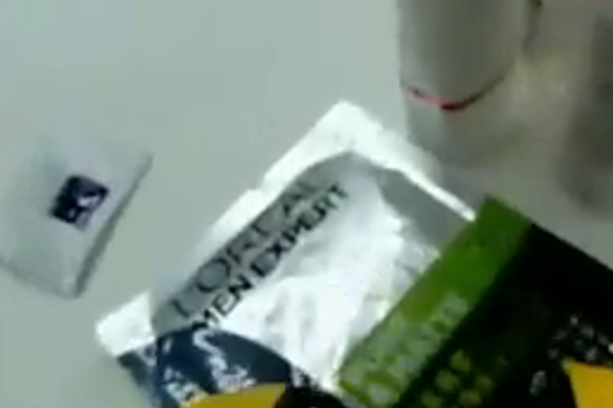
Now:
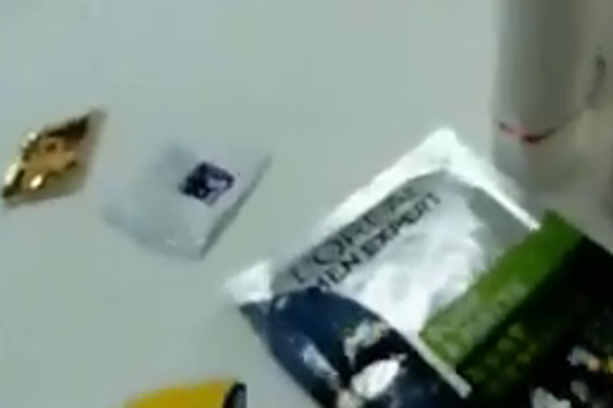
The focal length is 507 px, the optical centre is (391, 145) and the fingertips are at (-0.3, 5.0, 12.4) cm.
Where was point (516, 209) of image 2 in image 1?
[444, 196]
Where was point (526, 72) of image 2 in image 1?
[439, 19]
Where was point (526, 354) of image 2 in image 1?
[474, 390]
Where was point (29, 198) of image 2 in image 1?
out of view
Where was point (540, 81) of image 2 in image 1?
[458, 31]
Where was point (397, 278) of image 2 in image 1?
[299, 304]
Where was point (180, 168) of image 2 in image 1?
[52, 185]
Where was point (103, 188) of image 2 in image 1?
out of view
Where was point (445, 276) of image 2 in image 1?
[359, 295]
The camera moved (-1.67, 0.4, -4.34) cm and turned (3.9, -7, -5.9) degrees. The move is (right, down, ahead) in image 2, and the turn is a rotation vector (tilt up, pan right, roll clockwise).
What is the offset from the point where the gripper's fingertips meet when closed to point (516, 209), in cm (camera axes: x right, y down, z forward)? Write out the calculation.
In image 1: (444, 196)
Lens distortion: small
Without the rotation = (444, 196) rotated by (-3.9, 7, 5.9) degrees = (501, 241)
Disparity in y = 241 - 209 = 32 px
Pixels from centre = 241 - 145 = 96 px
Depth = (focal length * move down - pixels from centre * move ahead) / disparity = (507 * 0.4 - 96 * (-4.34)) / 32 = (202.8 - (-416.64)) / 32 = 619.44 / 32 = 19.4 cm
Right of the camera ~ 4.9 cm
Down from the camera ~ 2.6 cm
Offset = (right, down, depth) - fingertips = (4.9, 2.6, 19.4) - (-0.3, 5.0, 12.4) = (5.2, -2.4, 7.0) cm
Would closing now pinch that exact spot? no
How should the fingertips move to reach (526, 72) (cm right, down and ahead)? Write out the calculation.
In image 1: (439, 19)
Lens distortion: too large to triangulate
Depth by eye ~ 16.6 cm
Right of the camera = (x - centre x) * depth / focal length = (526 - 391) * 16.6 / 507 = 4.4 cm
Down from the camera = (y - centre y) * depth / focal length = (72 - 145) * 16.6 / 507 = -2.4 cm
Offset = (right, down, depth) - fingertips = (4.4, -2.4, 16.6) - (-0.3, 5.0, 12.4) = (4.7, -7.4, 4.2) cm
Would closing now pinch that exact spot? no
